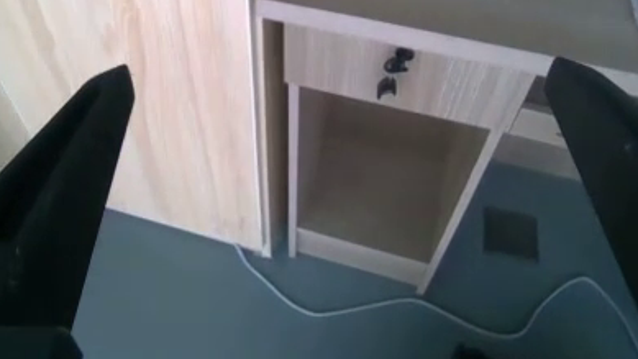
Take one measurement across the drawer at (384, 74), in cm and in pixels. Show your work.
True span ≈ 26.6 cm
Edges: (285, 54), (520, 103)
Span in the image = √((520 − 285)² + (103 − 54)²) = 240 px
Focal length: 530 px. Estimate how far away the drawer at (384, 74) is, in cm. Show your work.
Depth = focal length × true span ÷ span in the image = 530 × 26.6 ÷ 240 = 58.7 cm
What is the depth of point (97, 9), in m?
0.64
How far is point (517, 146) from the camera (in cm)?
112.1
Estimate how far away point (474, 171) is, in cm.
70.8
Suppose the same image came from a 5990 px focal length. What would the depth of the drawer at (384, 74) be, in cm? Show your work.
Depth = focal length × true span ÷ span in the image = 5990 × 26.6 ÷ 240 = 663.9 cm
